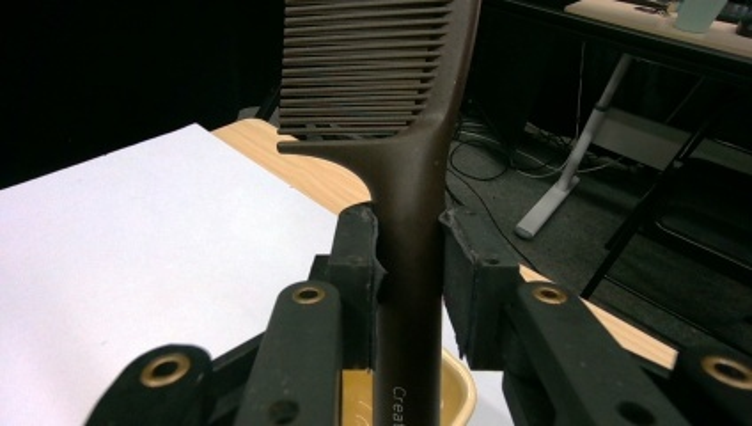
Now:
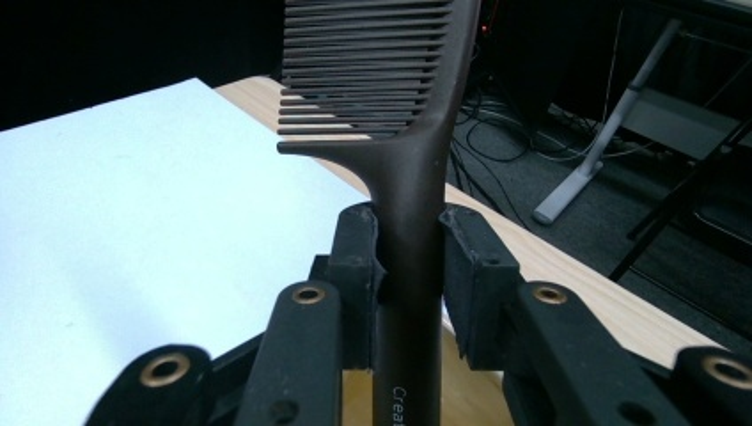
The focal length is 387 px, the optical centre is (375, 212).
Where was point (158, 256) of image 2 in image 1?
[174, 282]
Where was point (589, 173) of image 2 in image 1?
[567, 187]
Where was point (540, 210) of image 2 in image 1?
[521, 225]
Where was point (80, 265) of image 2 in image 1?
[108, 293]
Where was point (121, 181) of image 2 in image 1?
[137, 220]
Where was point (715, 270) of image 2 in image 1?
[688, 275]
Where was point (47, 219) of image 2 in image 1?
[76, 255]
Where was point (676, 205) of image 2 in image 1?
[641, 215]
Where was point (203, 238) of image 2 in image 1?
[210, 266]
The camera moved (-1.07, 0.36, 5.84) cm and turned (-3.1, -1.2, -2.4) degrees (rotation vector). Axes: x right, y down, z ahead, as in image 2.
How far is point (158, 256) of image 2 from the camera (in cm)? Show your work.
In image 1: (174, 282)
Lens distortion: small
Corrected for the turn = (174, 282) rotated by (3.1, 1.2, 2.4) degrees = (183, 252)
Shift in x = 183 - 158 = 25 px
Pixels from centre = 183 - 375 = -192 px
Depth = (focal length * move right - pixels from centre * move ahead) / shift = (387 * (-1.07) - (-192) * 5.84) / 25 = (-414.09 - (-1121.28)) / 25 = 707.19 / 25 = 28.3 cm
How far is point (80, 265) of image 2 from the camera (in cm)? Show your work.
In image 1: (108, 293)
Lens distortion: small
Corrected for the turn = (108, 293) rotated by (3.1, 1.2, 2.4) degrees = (119, 260)
Shift in x = 119 - 80 = 39 px
Pixels from centre = 119 - 375 = -256 px
Depth = (focal length * move right - pixels from centre * move ahead) / shift = (387 * (-1.07) - (-256) * 5.84) / 39 = (-414.09 - (-1495.04)) / 39 = 1080.95 / 39 = 27.7 cm
